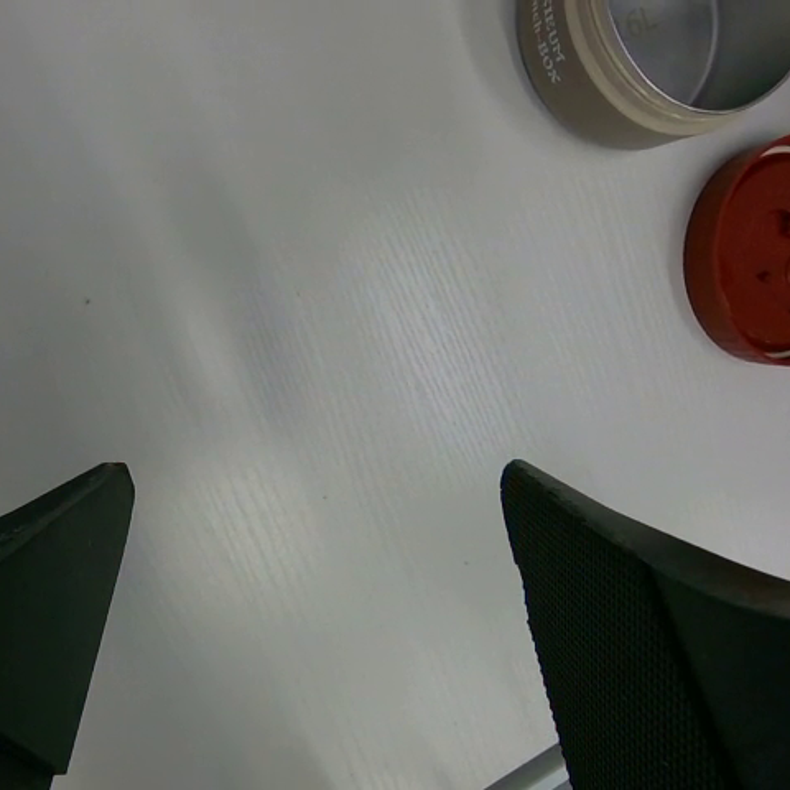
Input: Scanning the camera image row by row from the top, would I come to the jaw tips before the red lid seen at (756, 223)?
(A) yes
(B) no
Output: (B) no
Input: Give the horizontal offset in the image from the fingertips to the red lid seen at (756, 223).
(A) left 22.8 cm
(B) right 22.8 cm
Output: (B) right 22.8 cm
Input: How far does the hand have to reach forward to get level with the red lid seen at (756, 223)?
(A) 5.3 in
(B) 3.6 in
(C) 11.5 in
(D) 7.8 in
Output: (D) 7.8 in
